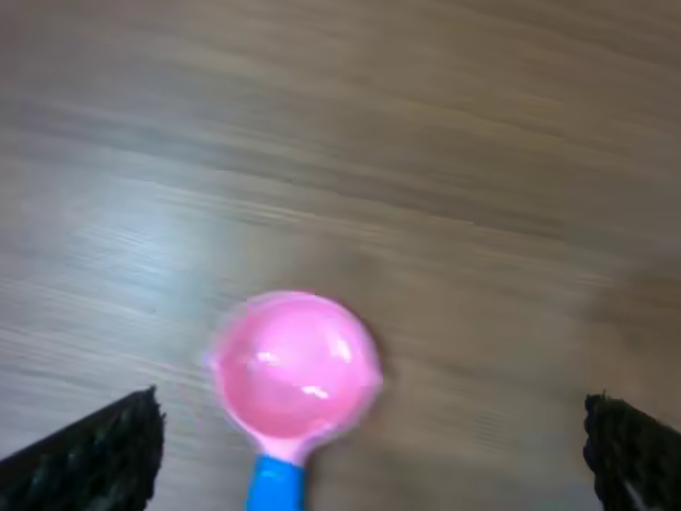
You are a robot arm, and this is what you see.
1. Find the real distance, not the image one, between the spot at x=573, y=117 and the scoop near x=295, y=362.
0.232 metres
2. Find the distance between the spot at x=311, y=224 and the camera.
0.268 metres
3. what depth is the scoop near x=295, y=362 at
0.241 metres
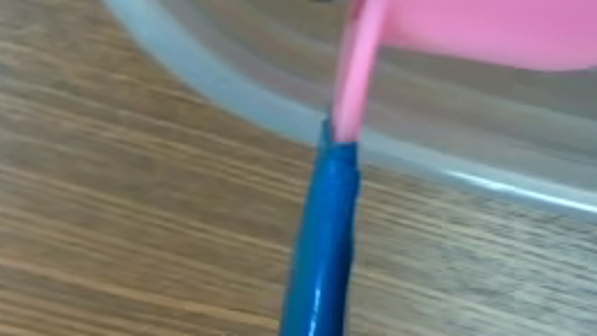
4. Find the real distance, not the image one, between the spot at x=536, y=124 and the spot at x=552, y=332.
0.068 metres
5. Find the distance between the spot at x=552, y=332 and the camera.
0.207 metres
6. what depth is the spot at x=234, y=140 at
0.176 metres
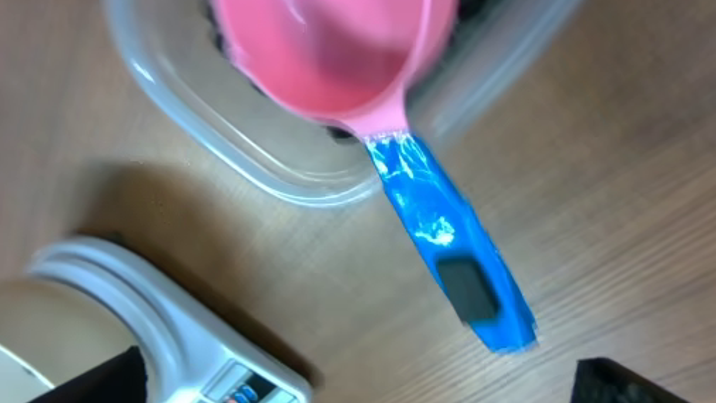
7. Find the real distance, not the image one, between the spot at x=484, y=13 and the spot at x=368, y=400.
0.265 metres
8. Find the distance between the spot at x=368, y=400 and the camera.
0.325 metres
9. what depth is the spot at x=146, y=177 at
0.294 metres
